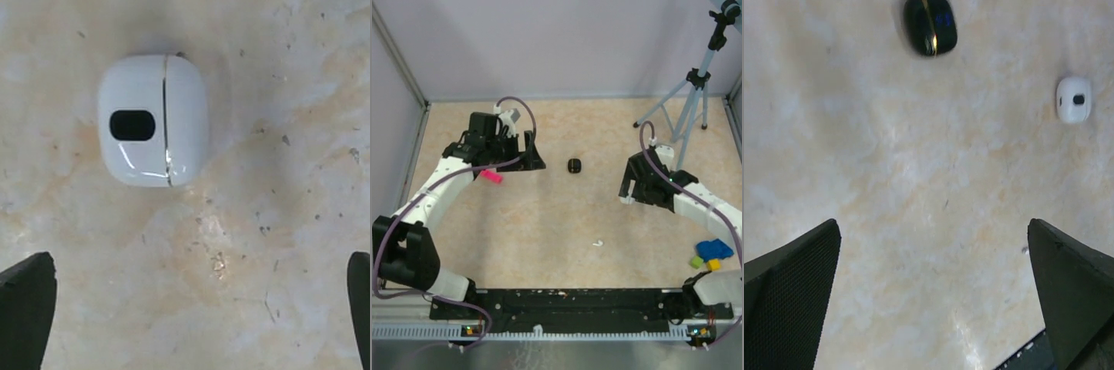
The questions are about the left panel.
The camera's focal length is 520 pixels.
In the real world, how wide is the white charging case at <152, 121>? 0.044 meters.
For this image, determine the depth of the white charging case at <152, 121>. 0.204 meters.
